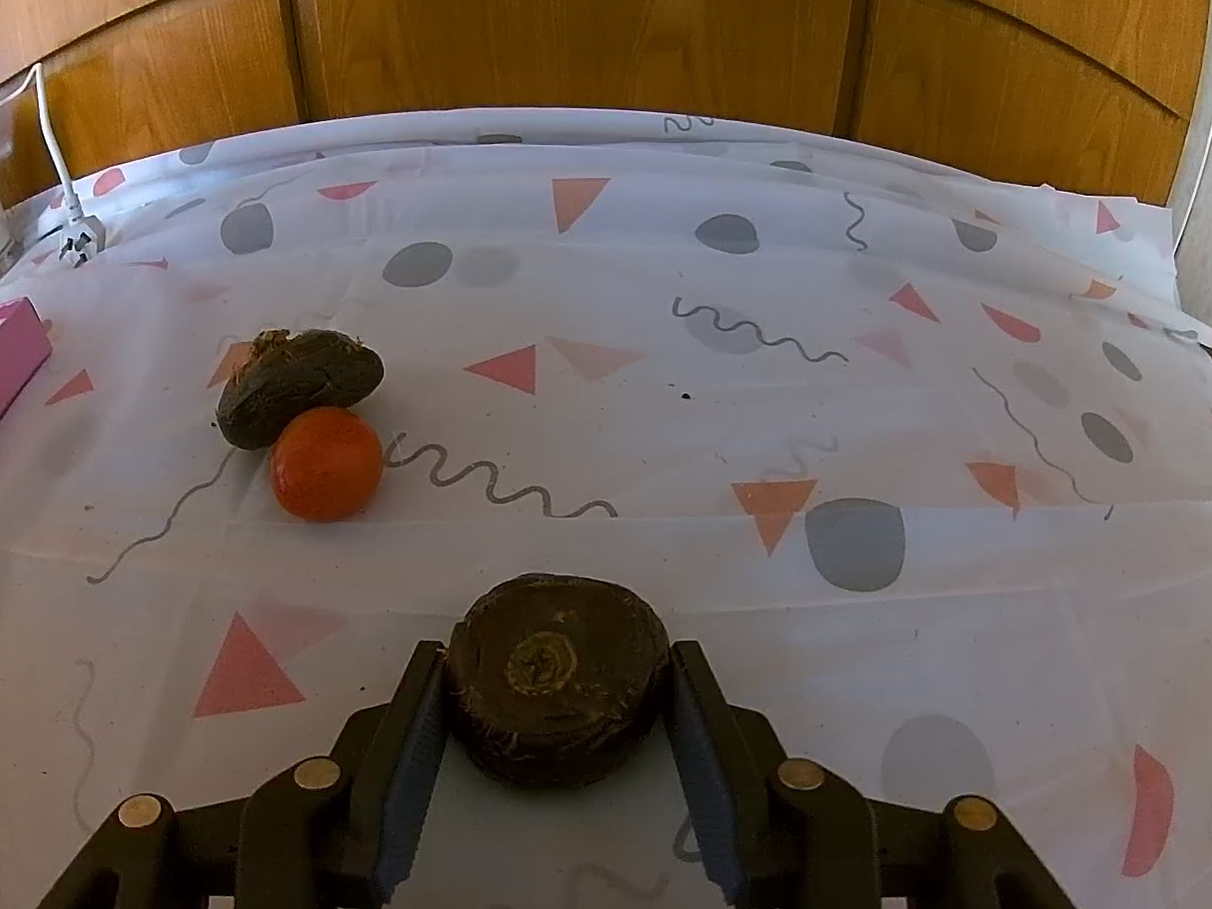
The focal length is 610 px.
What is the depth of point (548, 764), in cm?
9.8
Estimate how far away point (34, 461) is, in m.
0.164
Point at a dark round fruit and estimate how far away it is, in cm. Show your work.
Location: (555, 669)
Edge pixels: (446, 680), (667, 680)
Size in the image = 667 - 446 = 221 px
Physical size ≈ 4.0 cm
Distance = focal length · physical size / size in the image = 610 · 4.0 / 221 = 11.0 cm
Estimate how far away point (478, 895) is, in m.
0.091
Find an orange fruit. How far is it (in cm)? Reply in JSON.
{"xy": [329, 453], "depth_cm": 14.2}
